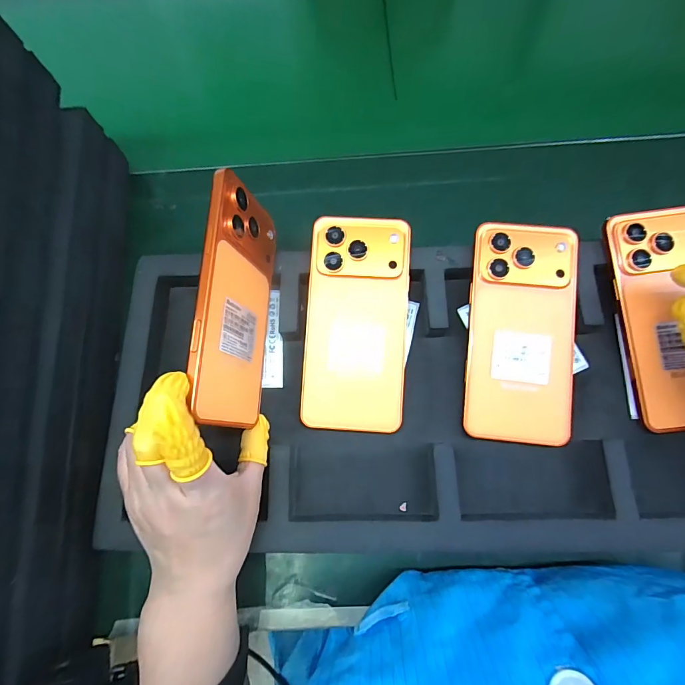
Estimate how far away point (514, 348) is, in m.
0.275
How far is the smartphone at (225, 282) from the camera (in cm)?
25.1
